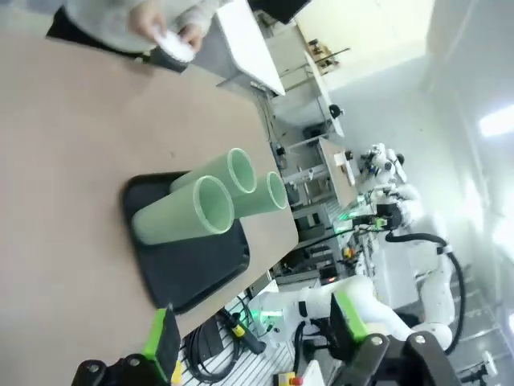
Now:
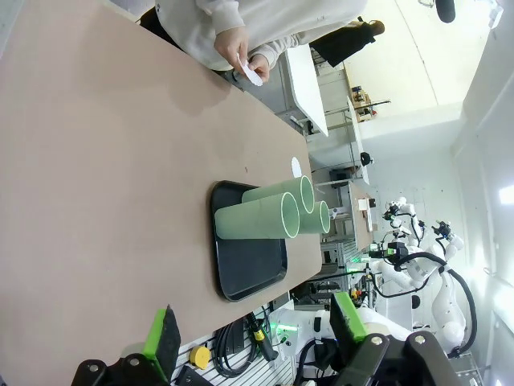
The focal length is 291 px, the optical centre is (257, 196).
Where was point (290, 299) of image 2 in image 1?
[272, 279]
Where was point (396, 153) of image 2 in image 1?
[366, 100]
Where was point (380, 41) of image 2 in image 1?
out of view
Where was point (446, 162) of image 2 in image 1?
[419, 101]
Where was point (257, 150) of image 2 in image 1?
[185, 129]
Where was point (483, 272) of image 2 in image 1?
[478, 206]
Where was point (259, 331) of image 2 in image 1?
[238, 327]
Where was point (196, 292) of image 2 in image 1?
[127, 316]
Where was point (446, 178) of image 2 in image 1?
[423, 116]
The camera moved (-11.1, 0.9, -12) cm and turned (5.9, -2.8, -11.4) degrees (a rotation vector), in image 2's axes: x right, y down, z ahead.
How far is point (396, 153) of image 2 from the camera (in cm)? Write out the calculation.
Same point in image 1: (366, 100)
Lens distortion: too large to triangulate
Estimated depth ≈ 458.8 cm
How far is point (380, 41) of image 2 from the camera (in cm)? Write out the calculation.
Same point in image 1: out of view, so can't triangulate
Estimated depth ≈ 465.9 cm
